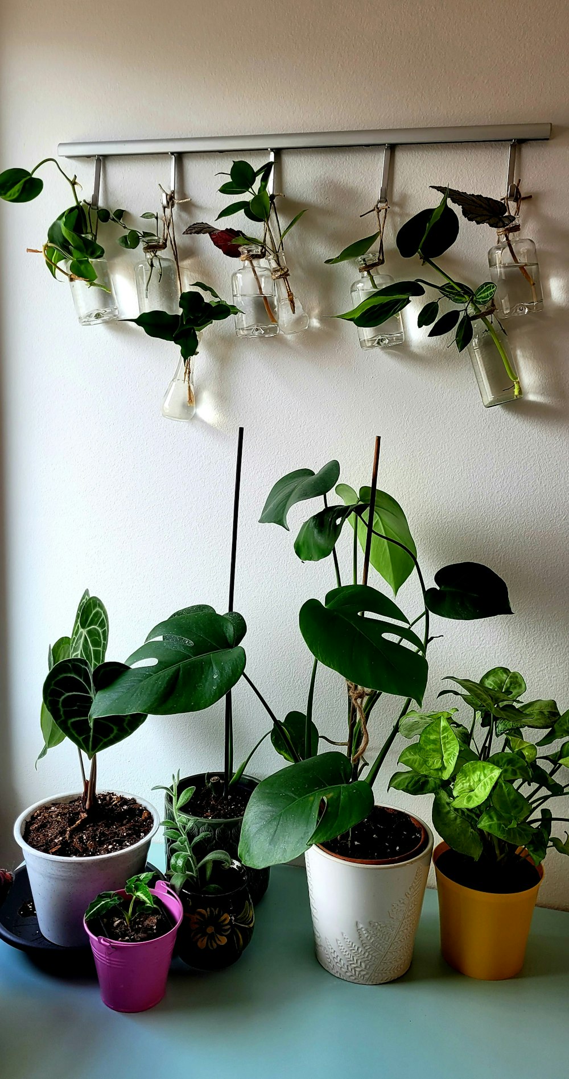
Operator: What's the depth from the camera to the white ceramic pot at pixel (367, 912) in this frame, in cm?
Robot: 108.1
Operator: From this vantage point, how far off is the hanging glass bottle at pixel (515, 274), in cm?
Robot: 114.6
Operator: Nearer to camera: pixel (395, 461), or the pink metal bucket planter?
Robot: pink metal bucket planter
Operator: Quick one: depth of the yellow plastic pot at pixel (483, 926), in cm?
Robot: 110.1
